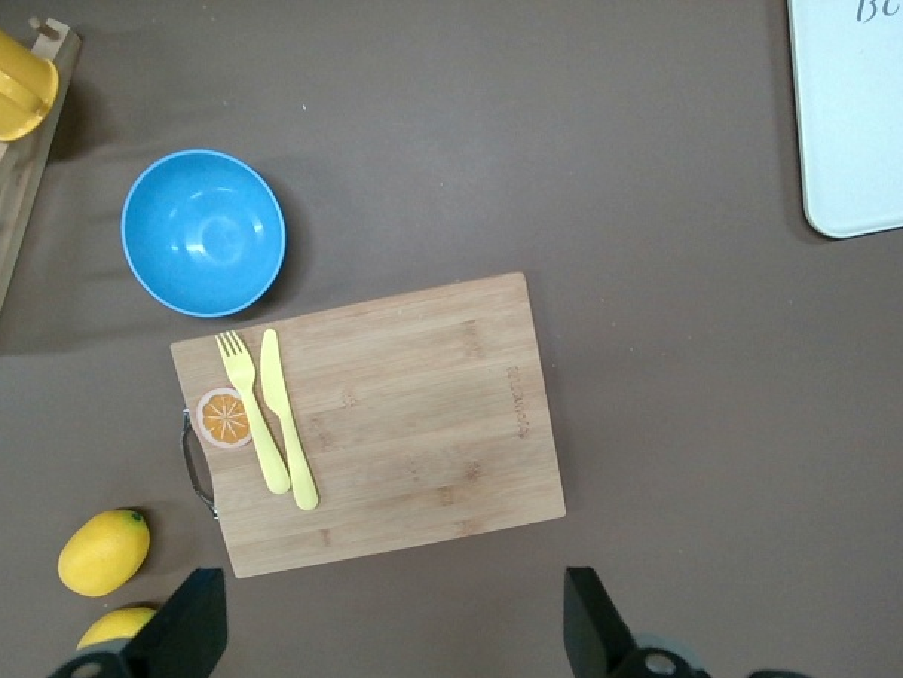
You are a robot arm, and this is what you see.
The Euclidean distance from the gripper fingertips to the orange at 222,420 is 16 inches.
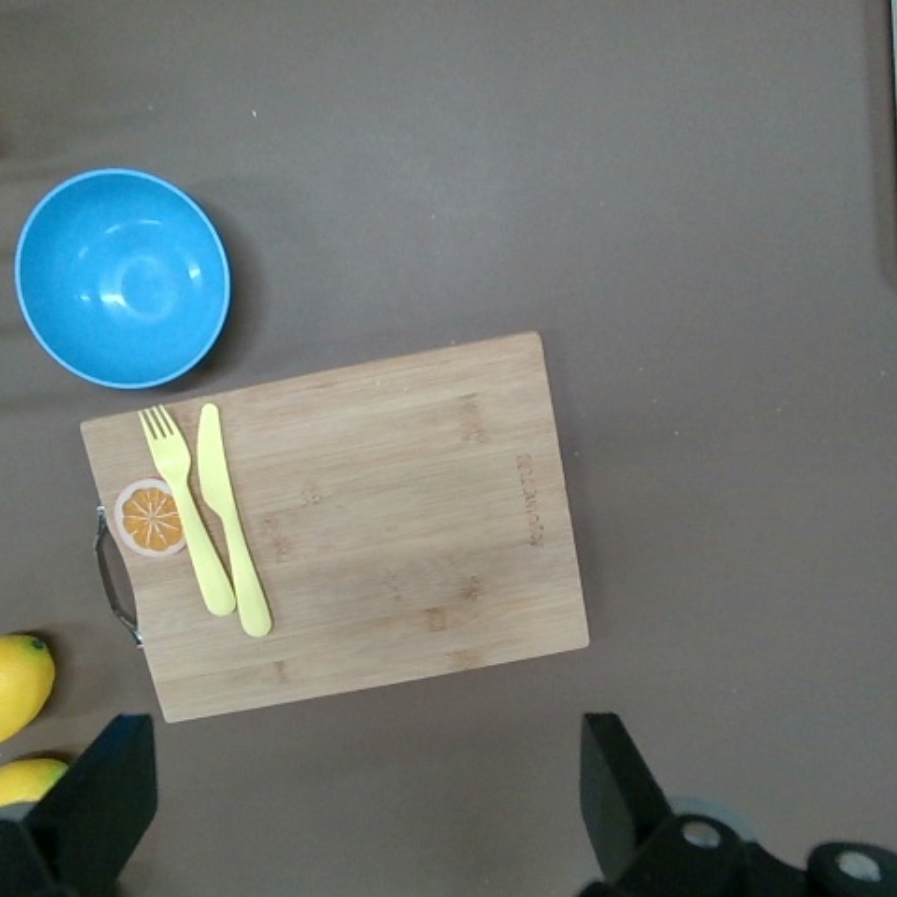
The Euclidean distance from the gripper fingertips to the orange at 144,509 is 16 inches.
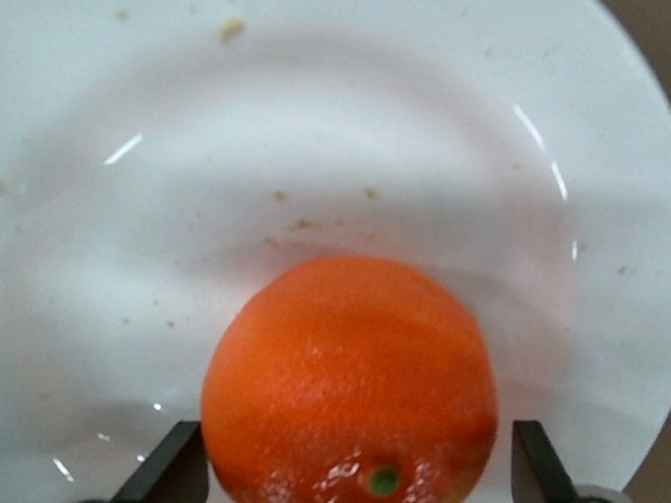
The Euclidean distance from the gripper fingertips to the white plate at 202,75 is 4 inches.
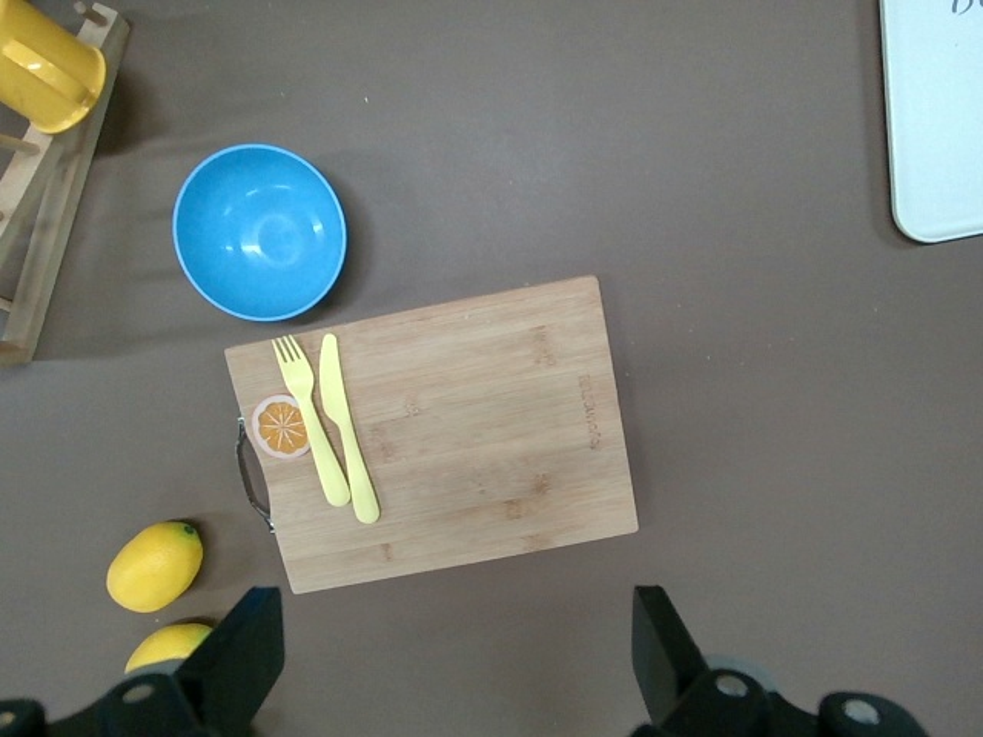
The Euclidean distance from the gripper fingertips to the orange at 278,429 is 16 inches.
